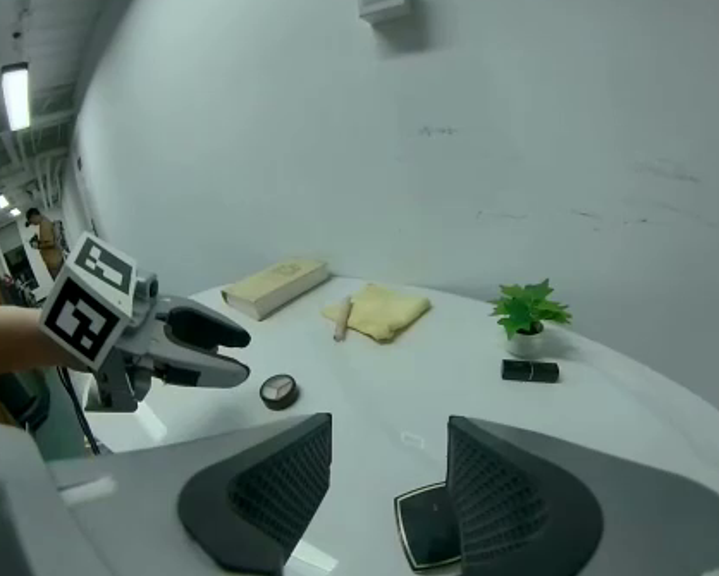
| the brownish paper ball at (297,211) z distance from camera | Not found. |
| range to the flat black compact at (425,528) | 15 centimeters. |
